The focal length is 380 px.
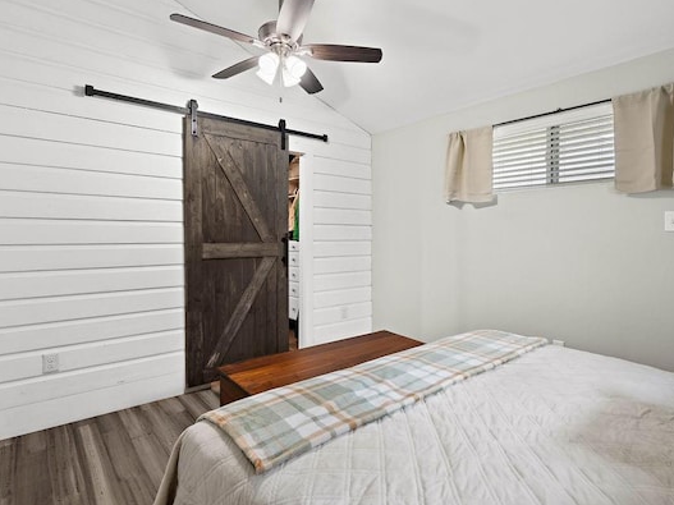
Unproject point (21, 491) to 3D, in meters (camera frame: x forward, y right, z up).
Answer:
(1.91, -1.53, -1.17)

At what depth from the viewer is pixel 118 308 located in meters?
2.78

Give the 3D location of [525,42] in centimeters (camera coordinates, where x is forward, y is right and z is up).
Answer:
(253, 128, 142)

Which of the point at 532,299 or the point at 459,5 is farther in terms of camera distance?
the point at 532,299

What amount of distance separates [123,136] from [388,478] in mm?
2835

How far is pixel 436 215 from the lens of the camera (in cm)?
359

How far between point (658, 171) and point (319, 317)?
298cm

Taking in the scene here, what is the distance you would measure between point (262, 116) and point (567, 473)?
11.0 ft

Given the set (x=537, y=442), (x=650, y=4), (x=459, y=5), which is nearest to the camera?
(x=537, y=442)

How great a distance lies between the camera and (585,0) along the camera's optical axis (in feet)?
7.00

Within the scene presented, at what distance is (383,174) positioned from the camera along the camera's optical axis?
4180mm

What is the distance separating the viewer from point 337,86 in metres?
3.62

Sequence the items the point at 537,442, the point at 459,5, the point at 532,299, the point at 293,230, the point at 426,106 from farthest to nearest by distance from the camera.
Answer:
the point at 293,230, the point at 426,106, the point at 532,299, the point at 459,5, the point at 537,442

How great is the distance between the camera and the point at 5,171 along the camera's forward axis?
94.8 inches

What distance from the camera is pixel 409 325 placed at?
12.8 ft

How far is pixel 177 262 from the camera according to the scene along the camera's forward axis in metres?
3.02

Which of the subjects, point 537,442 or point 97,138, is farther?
point 97,138

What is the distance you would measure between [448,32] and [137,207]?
8.41 feet

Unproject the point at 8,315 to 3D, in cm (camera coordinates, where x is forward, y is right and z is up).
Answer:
(242, -201, -39)

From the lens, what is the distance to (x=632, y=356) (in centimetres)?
236

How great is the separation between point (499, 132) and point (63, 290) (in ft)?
11.3

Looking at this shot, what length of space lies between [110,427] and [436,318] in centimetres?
272
